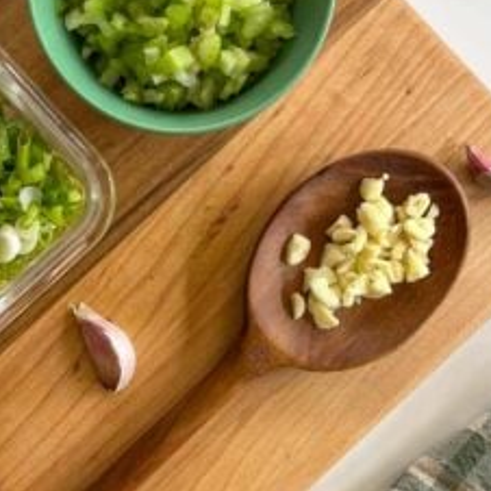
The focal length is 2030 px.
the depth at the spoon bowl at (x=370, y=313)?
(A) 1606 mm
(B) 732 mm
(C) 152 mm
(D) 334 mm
(B)

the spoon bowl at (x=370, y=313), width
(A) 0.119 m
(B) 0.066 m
(B)

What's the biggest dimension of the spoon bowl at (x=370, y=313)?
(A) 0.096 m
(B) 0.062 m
(A)

